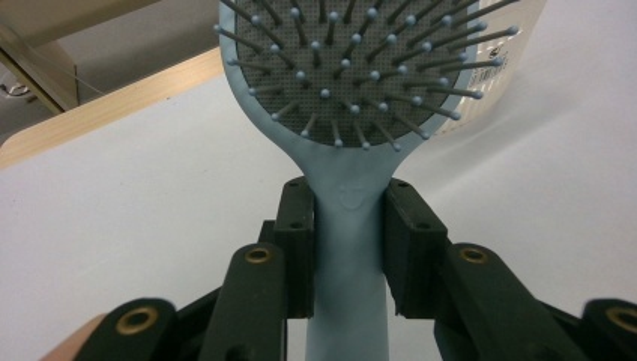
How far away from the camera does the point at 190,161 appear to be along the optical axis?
28.4 centimetres

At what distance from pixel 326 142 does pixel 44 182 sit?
325mm

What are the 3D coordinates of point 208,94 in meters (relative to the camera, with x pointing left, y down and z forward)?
(0.116, -0.091, 0.341)

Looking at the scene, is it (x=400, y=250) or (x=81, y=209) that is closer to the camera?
(x=400, y=250)

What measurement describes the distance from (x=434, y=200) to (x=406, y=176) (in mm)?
28

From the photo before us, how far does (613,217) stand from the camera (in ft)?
0.681

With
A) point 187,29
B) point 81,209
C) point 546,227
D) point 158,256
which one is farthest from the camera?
point 187,29

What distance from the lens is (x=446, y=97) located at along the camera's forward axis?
3.24 inches

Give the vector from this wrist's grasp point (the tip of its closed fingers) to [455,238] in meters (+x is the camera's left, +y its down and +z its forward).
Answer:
(-0.080, 0.030, 0.099)

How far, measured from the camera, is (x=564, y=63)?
298 millimetres

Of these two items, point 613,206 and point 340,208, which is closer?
point 340,208

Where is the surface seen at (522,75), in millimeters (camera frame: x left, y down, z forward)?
(-186, -96, 296)

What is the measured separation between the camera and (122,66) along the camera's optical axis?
1.743 m

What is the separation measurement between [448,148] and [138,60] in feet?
6.390

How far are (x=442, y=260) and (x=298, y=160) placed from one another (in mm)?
44

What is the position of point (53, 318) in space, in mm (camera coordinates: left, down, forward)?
(175, 90, 213)

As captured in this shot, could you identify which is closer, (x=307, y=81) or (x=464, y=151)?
(x=307, y=81)

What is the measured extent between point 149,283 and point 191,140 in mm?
134

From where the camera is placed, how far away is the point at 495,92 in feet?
0.812

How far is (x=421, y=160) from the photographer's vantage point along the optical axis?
25.4cm

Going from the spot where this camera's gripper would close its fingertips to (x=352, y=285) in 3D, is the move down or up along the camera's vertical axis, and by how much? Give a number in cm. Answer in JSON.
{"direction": "down", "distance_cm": 2.2}

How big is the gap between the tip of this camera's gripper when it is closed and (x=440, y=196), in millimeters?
142

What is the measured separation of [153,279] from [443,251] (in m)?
0.209

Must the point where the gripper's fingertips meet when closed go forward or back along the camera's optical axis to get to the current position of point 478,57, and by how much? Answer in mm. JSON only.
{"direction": "forward", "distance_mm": 88}

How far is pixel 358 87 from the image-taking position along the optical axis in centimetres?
8.2

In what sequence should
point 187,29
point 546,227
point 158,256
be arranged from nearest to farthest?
point 546,227 → point 158,256 → point 187,29

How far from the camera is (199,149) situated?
11.50 inches
